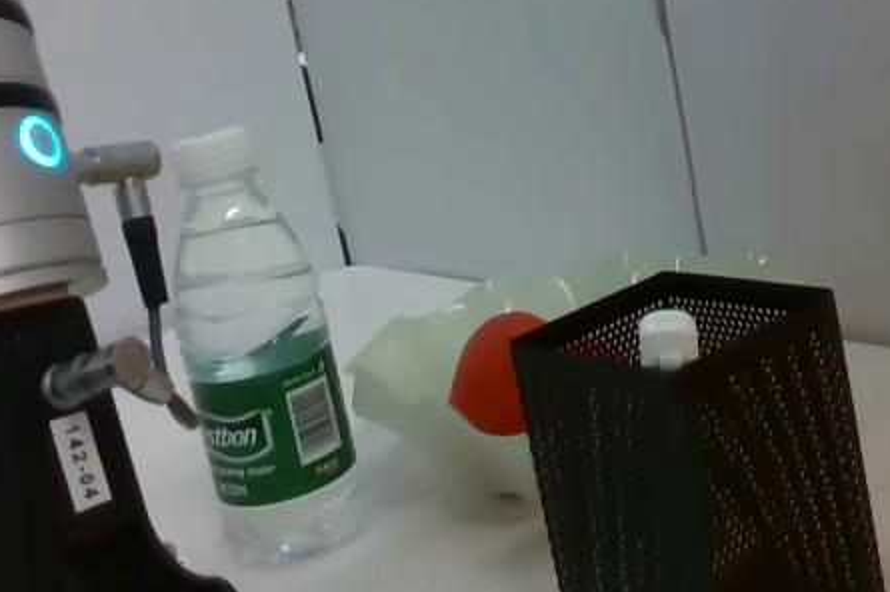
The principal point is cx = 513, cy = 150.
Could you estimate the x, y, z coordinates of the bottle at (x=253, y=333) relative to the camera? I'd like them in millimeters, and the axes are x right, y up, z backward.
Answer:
(-104, -73, -485)
